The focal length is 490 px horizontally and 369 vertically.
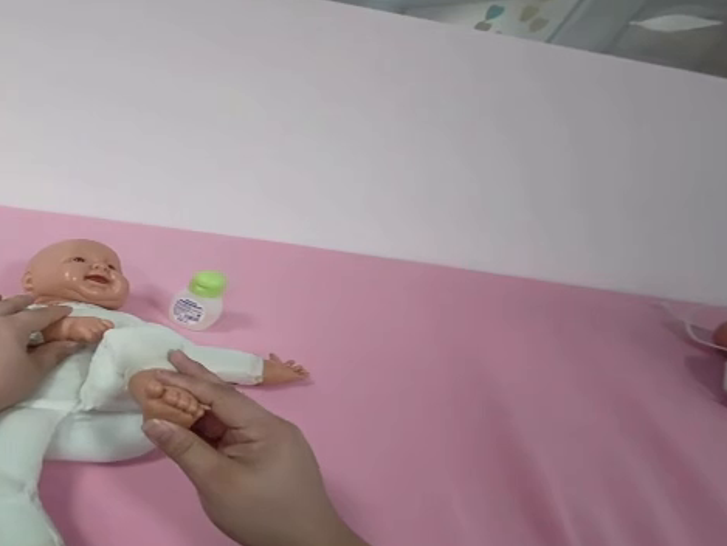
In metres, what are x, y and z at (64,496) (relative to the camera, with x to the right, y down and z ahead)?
(-0.193, 0.221, 0.311)

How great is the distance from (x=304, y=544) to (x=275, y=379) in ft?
0.88

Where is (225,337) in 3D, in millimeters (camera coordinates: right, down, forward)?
(-143, 104, 602)

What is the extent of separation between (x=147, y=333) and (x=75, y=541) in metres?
0.20

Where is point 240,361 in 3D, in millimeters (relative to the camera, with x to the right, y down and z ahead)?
(-106, 118, 512)

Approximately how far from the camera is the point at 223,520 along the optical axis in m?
0.28

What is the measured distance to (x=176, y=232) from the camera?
0.88m

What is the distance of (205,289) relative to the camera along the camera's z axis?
56.4 centimetres

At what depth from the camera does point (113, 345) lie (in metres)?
0.34

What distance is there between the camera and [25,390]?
306mm

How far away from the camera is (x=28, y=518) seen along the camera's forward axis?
24.4 centimetres

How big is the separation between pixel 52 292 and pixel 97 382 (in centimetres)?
15.9

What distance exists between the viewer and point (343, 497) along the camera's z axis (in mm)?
441

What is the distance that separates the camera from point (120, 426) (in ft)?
1.14

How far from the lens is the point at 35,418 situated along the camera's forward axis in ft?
0.97
